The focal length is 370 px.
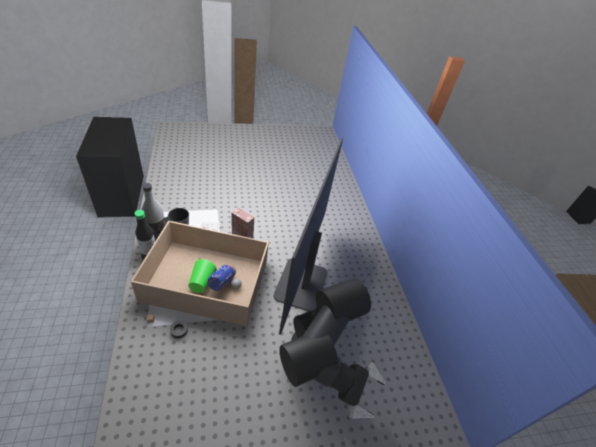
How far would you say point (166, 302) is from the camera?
4.173 feet

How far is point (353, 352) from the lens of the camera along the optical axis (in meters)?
1.273

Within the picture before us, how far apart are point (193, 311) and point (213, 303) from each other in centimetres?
11.0

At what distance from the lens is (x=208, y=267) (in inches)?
53.17

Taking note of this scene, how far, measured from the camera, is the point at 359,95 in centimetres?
189.8

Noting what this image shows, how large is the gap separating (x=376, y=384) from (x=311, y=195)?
94.0 cm

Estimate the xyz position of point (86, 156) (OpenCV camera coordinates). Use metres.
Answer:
(-1.207, -0.385, 2.110)

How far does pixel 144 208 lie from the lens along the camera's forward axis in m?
1.342

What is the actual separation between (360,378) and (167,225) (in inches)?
36.26

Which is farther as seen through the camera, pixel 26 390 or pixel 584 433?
pixel 584 433

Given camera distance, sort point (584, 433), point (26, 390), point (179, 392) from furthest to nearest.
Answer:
point (584, 433) → point (26, 390) → point (179, 392)

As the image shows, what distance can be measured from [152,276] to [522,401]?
121.5 cm

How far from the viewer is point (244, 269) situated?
1.461 meters

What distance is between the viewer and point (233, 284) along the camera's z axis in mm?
1365

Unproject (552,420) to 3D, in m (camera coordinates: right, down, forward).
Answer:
(1.278, 0.989, 1.854)

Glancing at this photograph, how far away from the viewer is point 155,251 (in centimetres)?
135.8

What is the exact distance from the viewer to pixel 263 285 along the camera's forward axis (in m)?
1.422

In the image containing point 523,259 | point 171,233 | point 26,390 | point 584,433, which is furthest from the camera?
point 584,433

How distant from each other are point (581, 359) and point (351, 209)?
1.153 metres

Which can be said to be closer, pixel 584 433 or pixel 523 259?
pixel 523 259

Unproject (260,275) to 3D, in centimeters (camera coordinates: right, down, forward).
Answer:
(-14.0, 19.2, 137.0)

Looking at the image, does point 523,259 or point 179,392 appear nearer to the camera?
point 523,259

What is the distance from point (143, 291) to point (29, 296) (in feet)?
3.877
